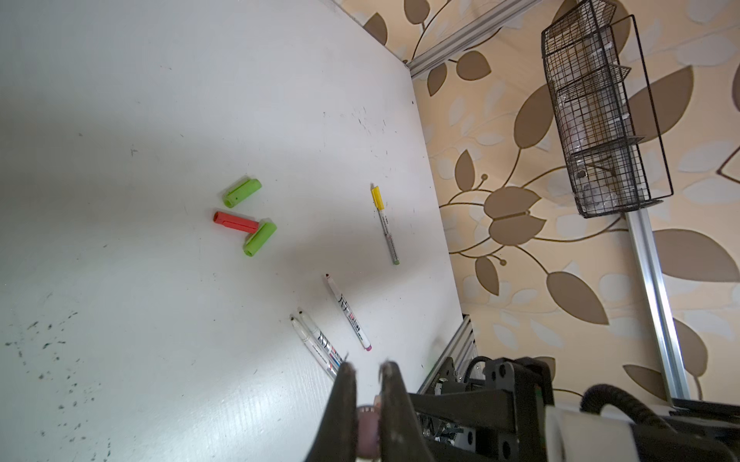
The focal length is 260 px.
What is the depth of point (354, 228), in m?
0.403
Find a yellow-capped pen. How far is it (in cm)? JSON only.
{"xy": [385, 227], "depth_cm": 46.4}
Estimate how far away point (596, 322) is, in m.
0.600
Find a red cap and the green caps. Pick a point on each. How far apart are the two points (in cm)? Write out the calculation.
Red cap: at (235, 223), depth ≈ 24.9 cm
Green caps: at (261, 238), depth ≈ 26.6 cm
Offset in the image plane ≈ 2.3 cm
Depth offset = 26.6 - 24.9 = 1.7 cm
Straight-line distance = sqrt(offset in the image plane^2 + depth offset^2) = sqrt(2.3^2 + 1.7^2) = 2.9 cm
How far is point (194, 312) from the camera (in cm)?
21.5
